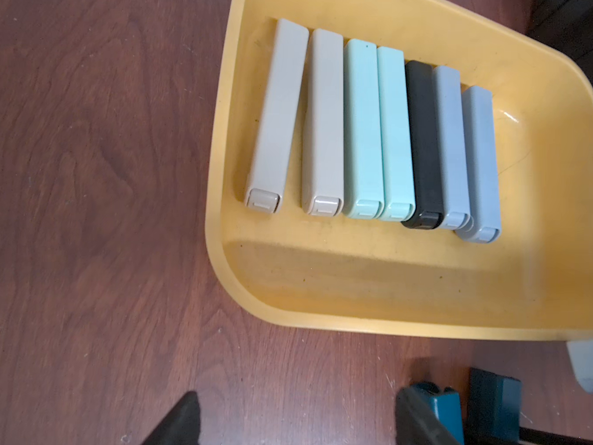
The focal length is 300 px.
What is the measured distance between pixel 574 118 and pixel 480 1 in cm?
18.4

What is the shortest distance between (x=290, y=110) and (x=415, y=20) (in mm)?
134

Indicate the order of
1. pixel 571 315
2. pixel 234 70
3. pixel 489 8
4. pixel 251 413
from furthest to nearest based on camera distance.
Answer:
pixel 489 8 → pixel 571 315 → pixel 251 413 → pixel 234 70

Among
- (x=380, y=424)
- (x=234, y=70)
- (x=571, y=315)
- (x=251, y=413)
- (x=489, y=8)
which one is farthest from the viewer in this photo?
(x=489, y=8)

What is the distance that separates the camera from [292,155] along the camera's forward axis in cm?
25.4

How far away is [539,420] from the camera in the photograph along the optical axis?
0.281 m

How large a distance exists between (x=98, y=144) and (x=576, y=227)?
0.425m

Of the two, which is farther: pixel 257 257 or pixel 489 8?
pixel 489 8

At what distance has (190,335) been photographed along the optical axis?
21.0 cm

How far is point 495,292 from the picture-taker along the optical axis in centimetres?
29.0

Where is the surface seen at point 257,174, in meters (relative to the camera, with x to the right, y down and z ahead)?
(-0.027, -0.031, 0.209)

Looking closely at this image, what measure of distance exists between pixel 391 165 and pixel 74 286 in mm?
243

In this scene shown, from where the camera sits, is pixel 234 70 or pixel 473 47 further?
pixel 473 47

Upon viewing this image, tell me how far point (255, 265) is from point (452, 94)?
230mm

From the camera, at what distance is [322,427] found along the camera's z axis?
0.736ft

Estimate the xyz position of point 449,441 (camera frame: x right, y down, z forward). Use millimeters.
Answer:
(36, 48, 68)

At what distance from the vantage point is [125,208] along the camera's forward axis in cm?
21.3

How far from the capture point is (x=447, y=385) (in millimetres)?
259

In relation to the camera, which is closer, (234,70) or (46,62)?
(234,70)

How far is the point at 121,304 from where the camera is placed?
202 mm

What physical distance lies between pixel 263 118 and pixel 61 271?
0.545 ft

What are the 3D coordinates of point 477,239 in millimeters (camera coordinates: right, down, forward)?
(169, 16, 272)

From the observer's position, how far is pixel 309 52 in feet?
0.819
